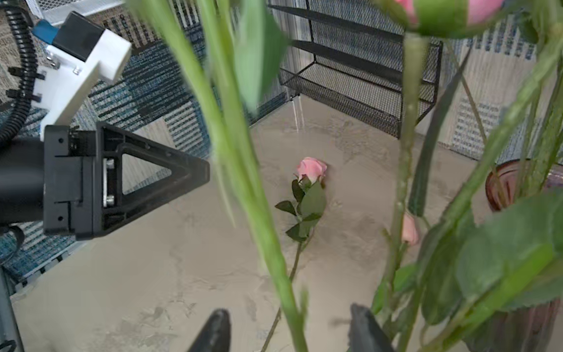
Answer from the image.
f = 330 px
viewer distance to the spot at pixel column 455, row 16:
90 mm
range to the spot at pixel column 12, row 136:
225 mm
the spot at pixel column 180, row 276 camera range:
557 mm
the spot at pixel column 121, row 147 depth estimate:
221 mm
